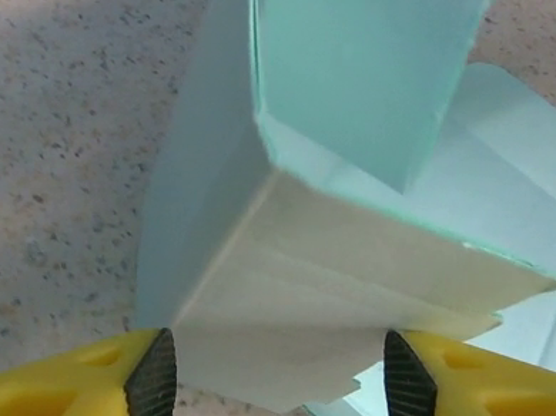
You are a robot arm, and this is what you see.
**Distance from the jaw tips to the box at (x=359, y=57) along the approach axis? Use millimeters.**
20

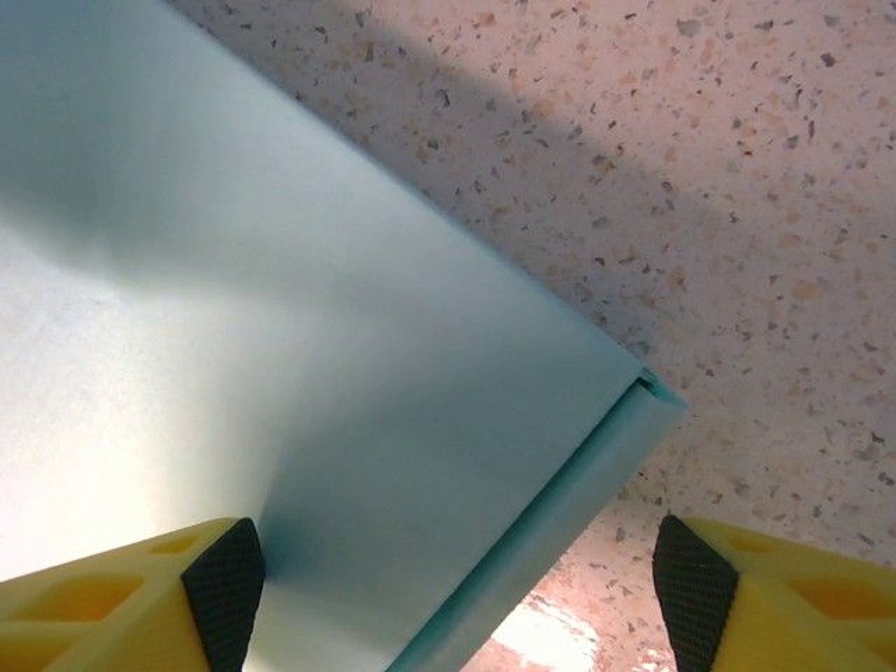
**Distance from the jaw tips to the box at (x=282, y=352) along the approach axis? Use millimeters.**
13

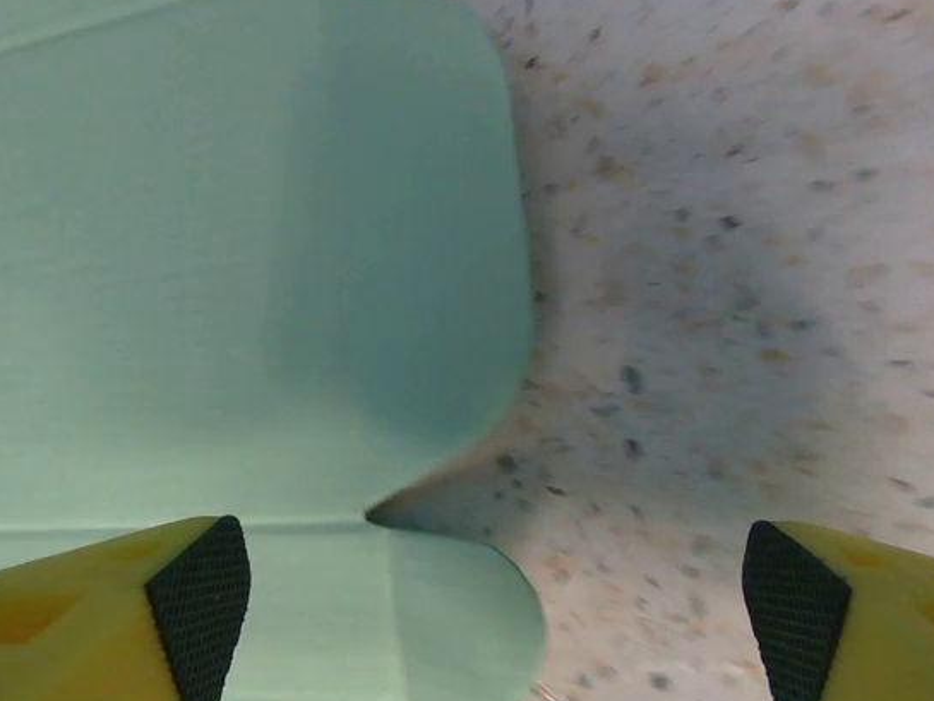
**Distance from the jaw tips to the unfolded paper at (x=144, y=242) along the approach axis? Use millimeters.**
59

